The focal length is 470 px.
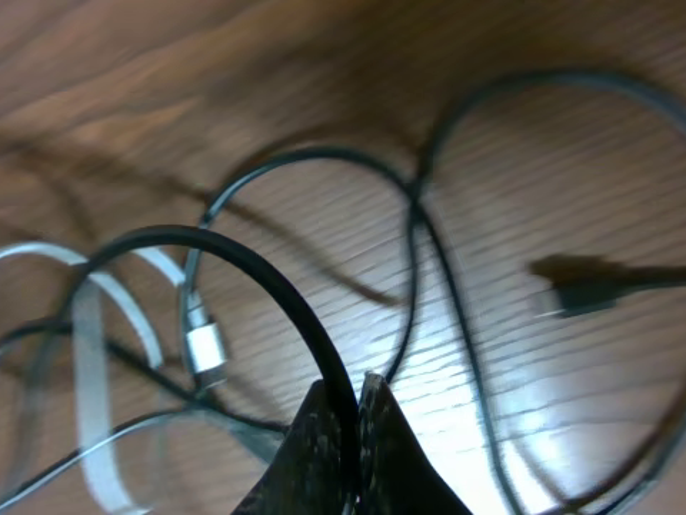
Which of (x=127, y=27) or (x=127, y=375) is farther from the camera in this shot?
(x=127, y=375)

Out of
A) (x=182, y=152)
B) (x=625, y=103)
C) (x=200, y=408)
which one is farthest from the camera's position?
(x=200, y=408)

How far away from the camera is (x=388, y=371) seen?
0.184m

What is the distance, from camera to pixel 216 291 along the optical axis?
0.188 m

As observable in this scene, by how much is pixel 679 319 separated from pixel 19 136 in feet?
0.859

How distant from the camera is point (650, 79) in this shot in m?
0.148

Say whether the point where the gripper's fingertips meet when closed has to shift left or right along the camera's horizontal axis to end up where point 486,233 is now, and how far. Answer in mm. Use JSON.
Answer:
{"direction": "right", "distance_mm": 53}

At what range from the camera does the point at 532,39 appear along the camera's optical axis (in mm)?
151

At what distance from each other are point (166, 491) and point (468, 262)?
0.173 meters

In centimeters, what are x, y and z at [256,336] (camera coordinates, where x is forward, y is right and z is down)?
(19.0, -3.5, 3.2)

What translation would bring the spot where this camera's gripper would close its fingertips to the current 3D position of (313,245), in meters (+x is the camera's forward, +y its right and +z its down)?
(0.083, -0.010, -0.039)

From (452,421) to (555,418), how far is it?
0.039 meters

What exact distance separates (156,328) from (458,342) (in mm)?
125

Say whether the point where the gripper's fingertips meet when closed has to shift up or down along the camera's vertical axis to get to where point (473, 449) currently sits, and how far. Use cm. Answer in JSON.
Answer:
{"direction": "down", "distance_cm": 4.3}

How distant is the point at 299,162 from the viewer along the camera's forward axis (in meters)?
0.171

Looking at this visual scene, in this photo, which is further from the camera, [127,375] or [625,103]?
[127,375]

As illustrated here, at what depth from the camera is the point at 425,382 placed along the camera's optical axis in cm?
18.3

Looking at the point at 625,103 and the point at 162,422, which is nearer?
the point at 625,103

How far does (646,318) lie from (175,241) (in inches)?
7.03

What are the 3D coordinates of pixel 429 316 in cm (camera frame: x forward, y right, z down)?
(17.7, 3.3, 2.2)

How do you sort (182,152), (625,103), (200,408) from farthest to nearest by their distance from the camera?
(200,408) → (182,152) → (625,103)

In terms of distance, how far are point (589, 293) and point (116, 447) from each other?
21.3cm

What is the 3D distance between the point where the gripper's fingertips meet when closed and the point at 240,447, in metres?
0.126

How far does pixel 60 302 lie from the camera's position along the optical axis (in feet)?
0.659

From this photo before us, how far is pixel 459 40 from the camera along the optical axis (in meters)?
0.154

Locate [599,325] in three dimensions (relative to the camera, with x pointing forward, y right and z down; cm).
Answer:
(16.8, 9.3, 2.5)

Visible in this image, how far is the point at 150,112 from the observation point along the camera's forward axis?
6.92 inches
